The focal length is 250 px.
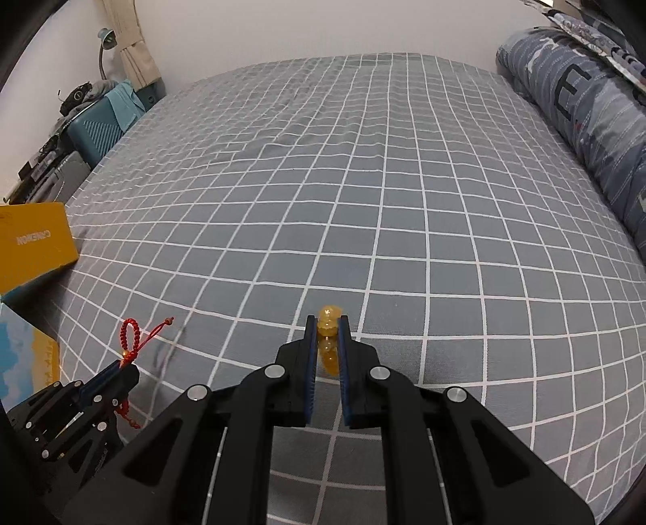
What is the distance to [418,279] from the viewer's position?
0.201 meters

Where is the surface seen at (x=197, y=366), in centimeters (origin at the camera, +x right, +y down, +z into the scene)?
(-10.7, 8.3, 16.8)

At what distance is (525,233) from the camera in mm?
219

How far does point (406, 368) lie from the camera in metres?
0.156

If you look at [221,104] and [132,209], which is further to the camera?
[221,104]

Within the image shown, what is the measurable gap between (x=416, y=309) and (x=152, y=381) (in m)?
0.233

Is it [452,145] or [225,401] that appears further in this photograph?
[452,145]

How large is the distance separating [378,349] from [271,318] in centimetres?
8.7

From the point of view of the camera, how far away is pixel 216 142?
17.06 inches

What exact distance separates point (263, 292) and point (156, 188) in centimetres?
34.4

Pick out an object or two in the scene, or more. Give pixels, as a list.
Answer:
- amber bead bracelet (329, 339)

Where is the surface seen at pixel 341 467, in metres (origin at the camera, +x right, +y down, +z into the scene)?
(0.008, 0.129, 0.119)

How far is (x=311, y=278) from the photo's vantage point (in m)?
0.212

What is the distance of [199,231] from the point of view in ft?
0.884

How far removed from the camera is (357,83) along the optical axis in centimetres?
52.5

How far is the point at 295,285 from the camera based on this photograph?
0.210 metres

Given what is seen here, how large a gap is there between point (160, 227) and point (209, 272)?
14.1 centimetres

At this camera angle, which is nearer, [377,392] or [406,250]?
[377,392]
